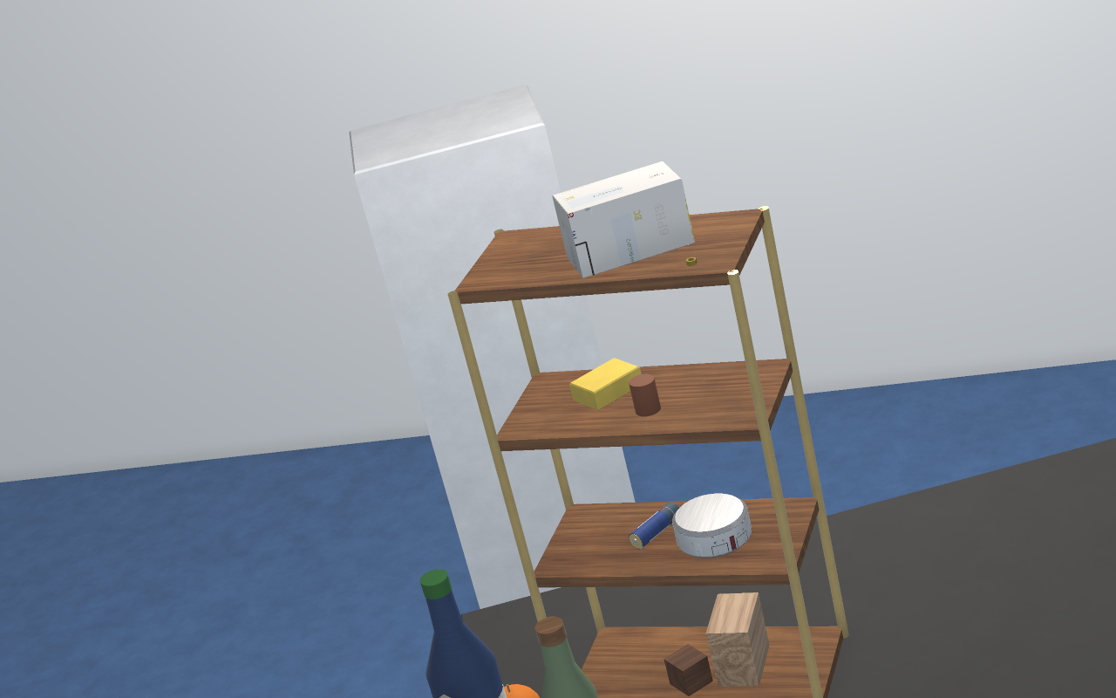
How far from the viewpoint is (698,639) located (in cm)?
222.7

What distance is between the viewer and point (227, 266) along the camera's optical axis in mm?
4557

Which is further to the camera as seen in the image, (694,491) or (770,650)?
(694,491)

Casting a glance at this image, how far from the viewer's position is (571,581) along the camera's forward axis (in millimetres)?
2078

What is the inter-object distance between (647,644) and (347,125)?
2335 millimetres

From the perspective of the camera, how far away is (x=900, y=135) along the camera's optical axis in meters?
4.100

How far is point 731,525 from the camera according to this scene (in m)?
2.034

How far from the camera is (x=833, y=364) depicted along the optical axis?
14.414 feet

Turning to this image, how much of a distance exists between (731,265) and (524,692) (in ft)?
1.957

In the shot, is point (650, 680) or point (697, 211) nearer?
point (650, 680)

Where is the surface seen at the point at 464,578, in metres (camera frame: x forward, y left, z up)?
(4.051, 0.204, -0.499)

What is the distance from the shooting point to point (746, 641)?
2095 millimetres

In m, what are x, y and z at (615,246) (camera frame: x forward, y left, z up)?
(1.892, -0.059, 0.104)

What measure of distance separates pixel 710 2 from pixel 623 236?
2.250 meters

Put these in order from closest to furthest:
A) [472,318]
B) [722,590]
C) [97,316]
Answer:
[722,590] < [472,318] < [97,316]

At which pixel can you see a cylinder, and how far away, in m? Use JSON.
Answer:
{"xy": [644, 395], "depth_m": 1.976}

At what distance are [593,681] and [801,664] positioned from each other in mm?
248

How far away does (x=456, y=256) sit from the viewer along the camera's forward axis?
11.379 feet
